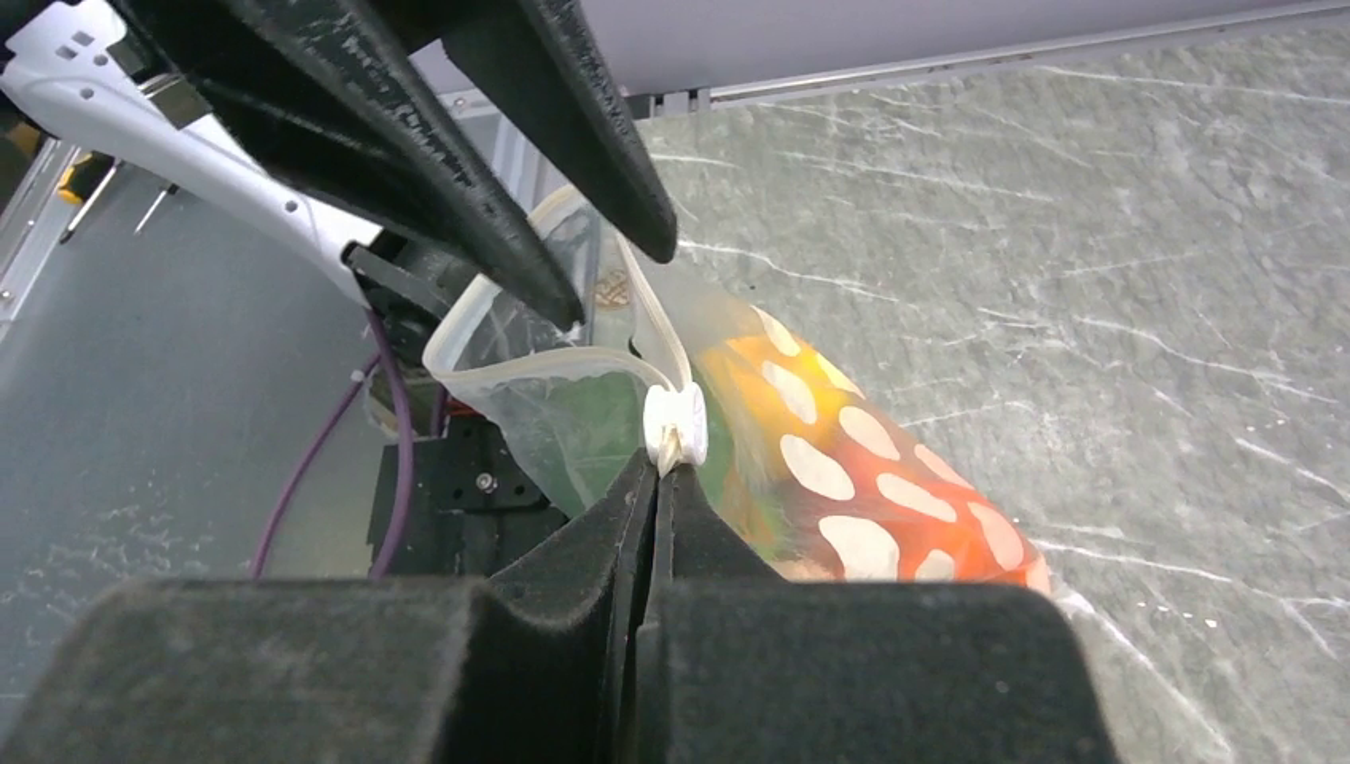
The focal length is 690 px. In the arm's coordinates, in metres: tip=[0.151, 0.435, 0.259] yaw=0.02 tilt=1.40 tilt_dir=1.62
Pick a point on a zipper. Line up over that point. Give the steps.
Zipper: at (672, 424)
Going straight down, the gripper lands at: (660, 465)
Gap right in the image ≈ 0.007 m
Gap up in the image ≈ -0.001 m
Image right, in the arm's axes = (cos(yaw), sin(yaw)) = (cos(0.02), sin(0.02)) = (1.000, 0.020)
Image up, in the arm's axes = (-sin(yaw), cos(yaw)) = (-0.020, 1.000)
Move = gap right * image right + gap up * image up = 0.007 * (1.000, 0.020) + (-0.001) * (-0.020, 1.000) = (0.007, -0.001) m
New position = tip + move = (0.151, 0.435) + (0.007, -0.001) = (0.158, 0.434) m
Length of the move = sqrt(0.007^2 + (-0.001)^2) = 0.007 m
Already lined up (within 0.02 m)? 0.007 < 0.02, so yes
